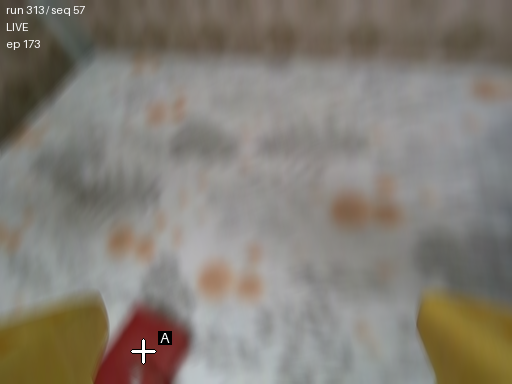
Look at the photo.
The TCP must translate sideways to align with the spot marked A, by 11.7cm to the left.
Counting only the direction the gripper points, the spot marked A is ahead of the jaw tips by 14.8cm.
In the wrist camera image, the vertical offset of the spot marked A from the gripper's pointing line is 20.9cm down.
